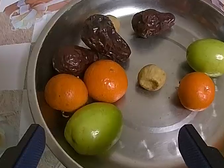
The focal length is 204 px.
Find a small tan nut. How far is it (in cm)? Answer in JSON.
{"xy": [151, 76], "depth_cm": 18.1}
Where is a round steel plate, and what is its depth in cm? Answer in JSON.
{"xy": [160, 127], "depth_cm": 17.8}
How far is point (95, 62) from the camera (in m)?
0.18
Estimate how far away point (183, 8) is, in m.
0.23
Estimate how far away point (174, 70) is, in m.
0.21
